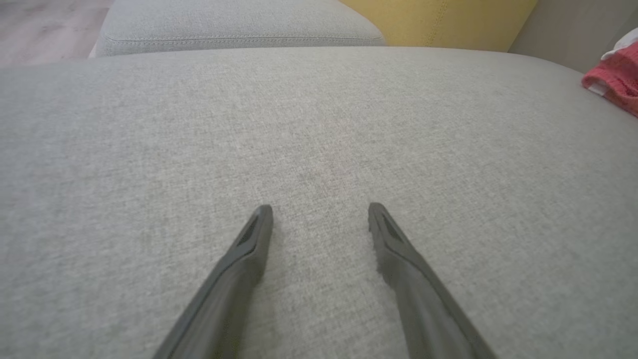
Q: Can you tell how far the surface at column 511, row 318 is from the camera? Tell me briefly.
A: About 8.8 cm.
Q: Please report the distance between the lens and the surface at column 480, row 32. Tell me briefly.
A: About 50.7 cm.
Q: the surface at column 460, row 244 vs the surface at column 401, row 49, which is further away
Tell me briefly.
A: the surface at column 401, row 49
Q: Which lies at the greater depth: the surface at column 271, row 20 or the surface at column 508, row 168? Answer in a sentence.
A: The surface at column 271, row 20 is the farther one.
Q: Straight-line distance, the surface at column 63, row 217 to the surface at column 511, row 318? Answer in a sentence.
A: That's roughly 17.7 cm.
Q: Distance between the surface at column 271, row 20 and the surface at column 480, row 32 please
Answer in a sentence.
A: It's about 44.2 cm.
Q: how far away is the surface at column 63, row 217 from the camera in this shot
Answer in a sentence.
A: I'd estimate 9.1 cm.
